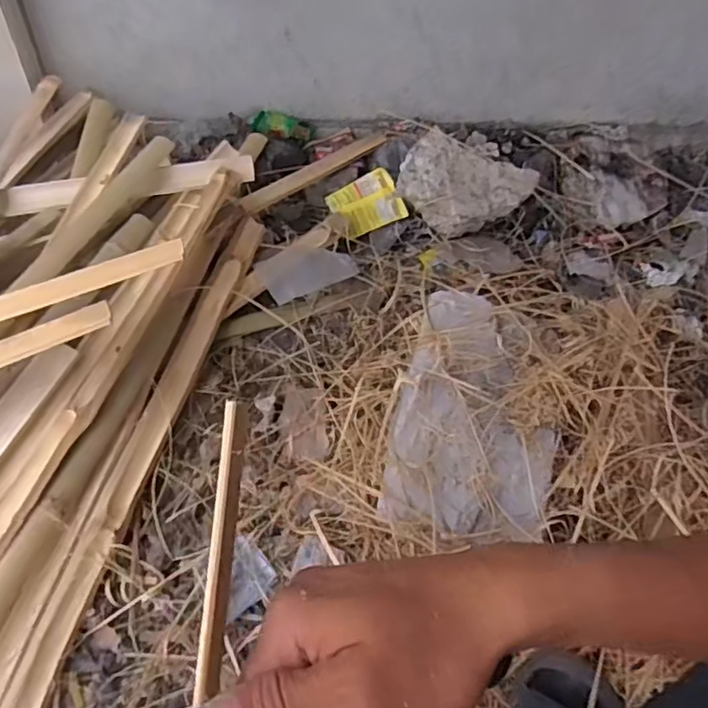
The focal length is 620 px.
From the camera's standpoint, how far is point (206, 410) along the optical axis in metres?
0.86

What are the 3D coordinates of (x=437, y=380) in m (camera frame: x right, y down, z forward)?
(0.108, 0.034, 0.815)

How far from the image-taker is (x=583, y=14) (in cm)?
103.7

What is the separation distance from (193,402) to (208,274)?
0.19 metres

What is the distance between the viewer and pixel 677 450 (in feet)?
2.51

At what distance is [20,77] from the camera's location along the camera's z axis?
983mm

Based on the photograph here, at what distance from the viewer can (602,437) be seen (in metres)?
0.76

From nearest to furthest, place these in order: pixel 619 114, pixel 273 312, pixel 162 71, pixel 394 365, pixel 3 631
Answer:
1. pixel 3 631
2. pixel 394 365
3. pixel 273 312
4. pixel 162 71
5. pixel 619 114

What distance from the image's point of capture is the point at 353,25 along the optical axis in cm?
102.0

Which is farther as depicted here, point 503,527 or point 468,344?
point 468,344

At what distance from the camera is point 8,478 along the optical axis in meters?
0.71

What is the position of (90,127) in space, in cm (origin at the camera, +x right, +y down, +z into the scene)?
(-42.4, -36.4, 98.1)

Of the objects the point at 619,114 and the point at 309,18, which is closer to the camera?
the point at 309,18

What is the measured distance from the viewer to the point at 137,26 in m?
1.00

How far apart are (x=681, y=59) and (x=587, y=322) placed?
0.58 m

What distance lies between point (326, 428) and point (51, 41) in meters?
0.78

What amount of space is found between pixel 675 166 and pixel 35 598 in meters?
1.28

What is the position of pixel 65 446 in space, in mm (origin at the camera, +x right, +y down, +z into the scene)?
(-340, 109, 725)

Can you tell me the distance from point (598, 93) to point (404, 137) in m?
0.36

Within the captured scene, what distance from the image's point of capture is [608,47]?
3.543 feet

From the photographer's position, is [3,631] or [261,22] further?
[261,22]

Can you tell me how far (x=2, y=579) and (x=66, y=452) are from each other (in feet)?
0.48

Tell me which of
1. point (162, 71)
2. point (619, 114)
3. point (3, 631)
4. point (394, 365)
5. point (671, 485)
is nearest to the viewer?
point (3, 631)
